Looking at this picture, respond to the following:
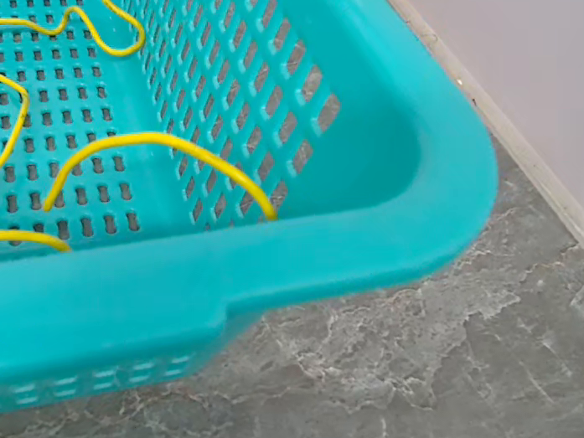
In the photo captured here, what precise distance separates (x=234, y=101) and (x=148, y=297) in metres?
0.112

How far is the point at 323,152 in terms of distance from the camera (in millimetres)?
141

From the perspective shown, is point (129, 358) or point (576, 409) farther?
point (576, 409)

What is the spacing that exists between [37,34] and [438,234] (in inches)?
9.78

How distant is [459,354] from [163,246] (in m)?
0.161

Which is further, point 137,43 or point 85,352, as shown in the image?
point 137,43

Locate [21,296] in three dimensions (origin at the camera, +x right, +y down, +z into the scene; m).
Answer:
(-0.037, 0.010, 0.071)

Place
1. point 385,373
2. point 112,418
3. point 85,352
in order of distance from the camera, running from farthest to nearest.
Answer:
point 385,373, point 112,418, point 85,352

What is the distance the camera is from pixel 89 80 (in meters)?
0.255

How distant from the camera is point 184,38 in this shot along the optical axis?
0.212 metres

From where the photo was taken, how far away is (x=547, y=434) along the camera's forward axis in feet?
0.684

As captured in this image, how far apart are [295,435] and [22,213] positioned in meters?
0.123

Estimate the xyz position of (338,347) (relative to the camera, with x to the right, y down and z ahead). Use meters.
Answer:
(0.013, 0.042, 0.206)

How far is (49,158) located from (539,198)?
216 millimetres

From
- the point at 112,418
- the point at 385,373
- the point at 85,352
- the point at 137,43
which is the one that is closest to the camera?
the point at 85,352

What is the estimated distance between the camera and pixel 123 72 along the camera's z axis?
26.1 centimetres

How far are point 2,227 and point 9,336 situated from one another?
0.144 m

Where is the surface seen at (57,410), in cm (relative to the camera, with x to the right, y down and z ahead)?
(-7.3, 5.6, 16.3)

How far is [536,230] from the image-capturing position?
271 mm

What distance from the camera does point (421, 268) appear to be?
0.095m

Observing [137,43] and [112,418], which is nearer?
[112,418]

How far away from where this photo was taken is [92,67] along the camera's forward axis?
10.33 inches

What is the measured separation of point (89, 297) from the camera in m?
0.074
